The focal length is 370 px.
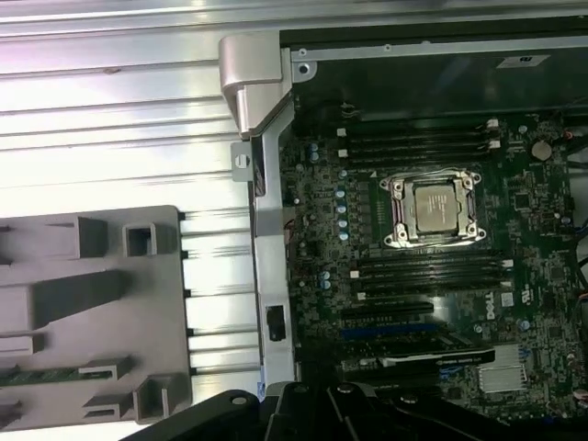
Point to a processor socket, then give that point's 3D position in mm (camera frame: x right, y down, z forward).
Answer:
(434,209), at (138, -16, 353)

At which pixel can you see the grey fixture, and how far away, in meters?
[102, 304], 0.334 meters

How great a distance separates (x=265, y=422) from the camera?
0.345 feet

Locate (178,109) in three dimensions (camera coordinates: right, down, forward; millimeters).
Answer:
(-119, -121, 378)

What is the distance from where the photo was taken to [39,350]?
35.6 centimetres

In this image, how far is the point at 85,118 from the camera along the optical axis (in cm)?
37.6

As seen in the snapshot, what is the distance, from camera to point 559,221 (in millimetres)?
362

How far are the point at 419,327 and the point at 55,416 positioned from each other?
369 millimetres

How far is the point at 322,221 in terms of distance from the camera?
35.8 centimetres

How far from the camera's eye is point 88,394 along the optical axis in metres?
0.359

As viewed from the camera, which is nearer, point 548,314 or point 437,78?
point 437,78

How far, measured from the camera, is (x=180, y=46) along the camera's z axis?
0.380m

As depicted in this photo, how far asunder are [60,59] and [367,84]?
327 millimetres

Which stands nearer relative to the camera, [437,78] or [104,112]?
[437,78]

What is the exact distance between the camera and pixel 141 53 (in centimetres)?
38.0

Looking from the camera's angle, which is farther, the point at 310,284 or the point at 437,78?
the point at 310,284

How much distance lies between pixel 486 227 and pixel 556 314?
112mm

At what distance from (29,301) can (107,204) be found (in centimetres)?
16.4

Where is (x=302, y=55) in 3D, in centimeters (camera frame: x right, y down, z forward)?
(0.6, -9.9, 21.2)
